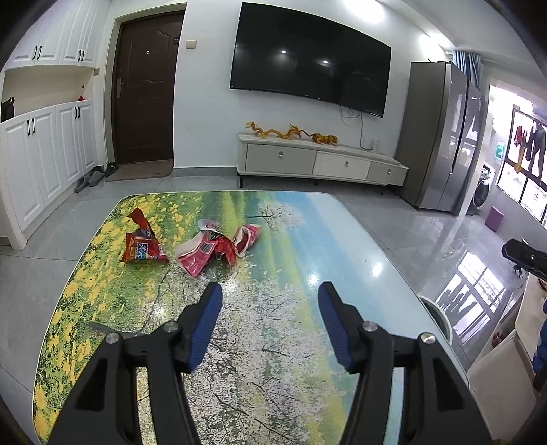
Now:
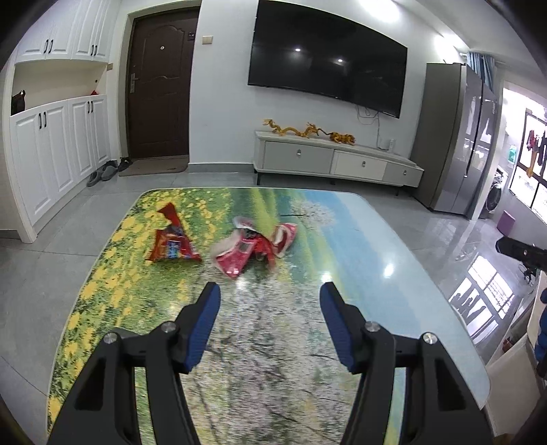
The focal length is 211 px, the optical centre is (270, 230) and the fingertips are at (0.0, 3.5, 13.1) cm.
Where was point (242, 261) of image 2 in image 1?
[204, 261]
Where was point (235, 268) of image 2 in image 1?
[196, 267]
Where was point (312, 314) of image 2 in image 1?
[266, 311]
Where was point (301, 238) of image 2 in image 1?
[264, 238]
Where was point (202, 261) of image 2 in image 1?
[169, 261]
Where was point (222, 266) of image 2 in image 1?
[184, 266]
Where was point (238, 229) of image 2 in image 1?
[202, 231]
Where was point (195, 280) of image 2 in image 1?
[162, 279]
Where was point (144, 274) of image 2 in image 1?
[117, 274]
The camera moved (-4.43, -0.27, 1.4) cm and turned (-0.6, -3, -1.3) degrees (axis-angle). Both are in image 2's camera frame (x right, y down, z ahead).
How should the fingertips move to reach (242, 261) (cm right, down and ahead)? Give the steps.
Match in image 1: (204, 261)
Lens distortion: too large to triangulate
Depth by eye ≈ 28.6 cm
Right of the camera = (x - centre x) · depth / focal length = (242 - 270) · 28.6 / 211 = -3.8 cm
Down from the camera = (y - centre y) · depth / focal length = (261 - 230) · 28.6 / 211 = 4.2 cm
Offset = (right, down, depth) - fingertips = (-3.8, 4.2, 28.6) - (0.0, 3.5, 13.1) = (-3.8, 0.7, 15.5) cm
Between the fingers? no
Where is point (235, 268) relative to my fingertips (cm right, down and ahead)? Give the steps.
Match in image 1: (196, 267)
Lens distortion: too large to triangulate
Depth by eye ≈ 27.7 cm
Right of the camera ≈ -4.7 cm
Down from the camera ≈ 5.1 cm
Offset = (right, down, depth) - fingertips = (-4.7, 5.1, 27.7) - (0.0, 3.5, 13.1) = (-4.7, 1.6, 14.6) cm
Between the fingers? no
